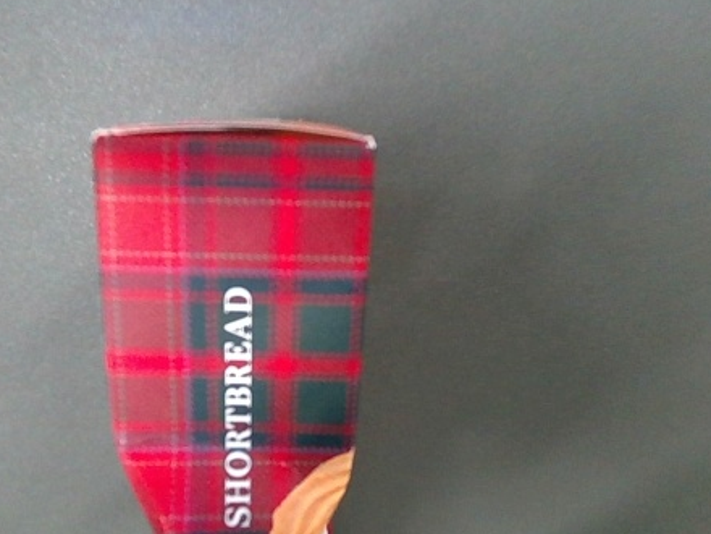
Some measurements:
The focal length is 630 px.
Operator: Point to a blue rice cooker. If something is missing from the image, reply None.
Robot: None
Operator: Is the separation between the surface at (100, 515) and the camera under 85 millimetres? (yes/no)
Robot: No.
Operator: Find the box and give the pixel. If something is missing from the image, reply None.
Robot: (238, 361)
